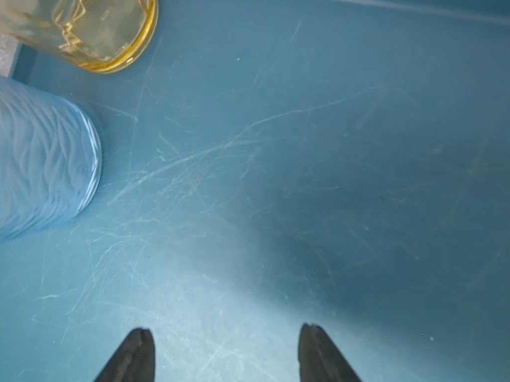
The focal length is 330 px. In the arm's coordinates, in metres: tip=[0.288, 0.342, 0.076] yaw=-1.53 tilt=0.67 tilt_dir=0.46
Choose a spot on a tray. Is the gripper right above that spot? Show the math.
Tray: at (409, 162)
Spot straight below the gripper: (260, 290)
Gap right in the image ≈ 0.063 m
Gap up in the image ≈ 0.052 m
Image right, in the arm's axes = (cos(yaw), sin(yaw)) = (cos(-1.53), sin(-1.53)) = (0.041, -0.999)
Image up, in the arm's axes = (-sin(yaw), cos(yaw)) = (0.999, 0.041)
Move = gap right × image right + gap up × image up = 0.063 × (0.041, -0.999) + 0.052 × (0.999, 0.041) = (0.055, -0.061) m
New position = tip + move = (0.288, 0.342) + (0.055, -0.061) = (0.343, 0.281) m
Length of the move = √(0.055² + (-0.061)²) = 0.082 m
Lined up (within 0.02 m)? 0.082 ≥ 0.02, so no
